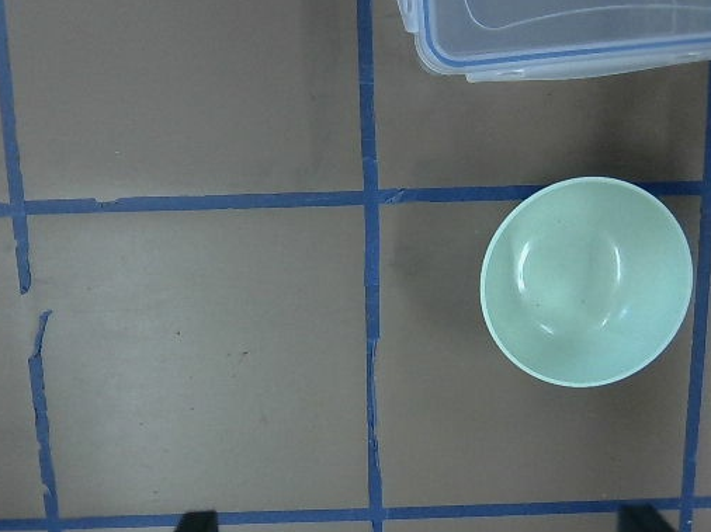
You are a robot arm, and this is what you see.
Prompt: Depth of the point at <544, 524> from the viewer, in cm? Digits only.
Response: 49.3

